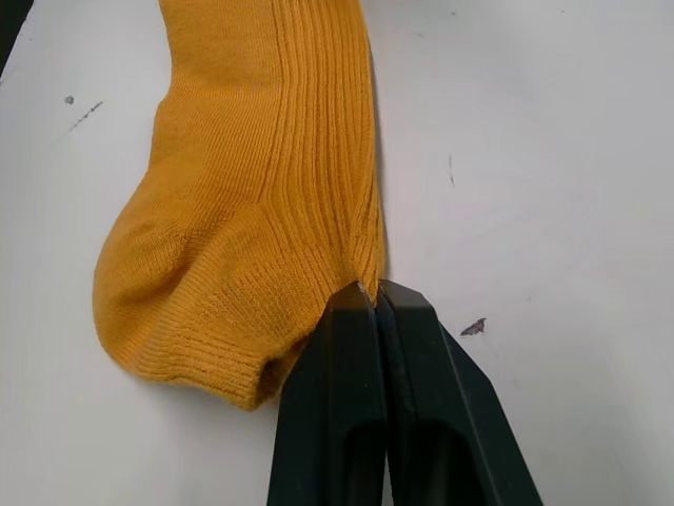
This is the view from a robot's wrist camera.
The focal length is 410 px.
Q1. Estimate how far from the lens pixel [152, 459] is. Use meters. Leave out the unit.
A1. 0.094

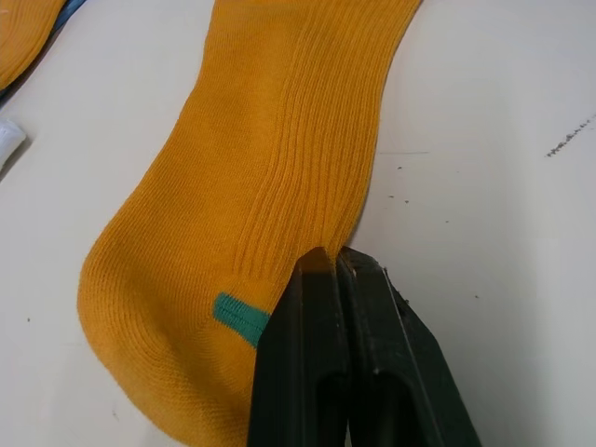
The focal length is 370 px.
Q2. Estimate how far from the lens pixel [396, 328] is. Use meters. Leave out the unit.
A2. 0.064

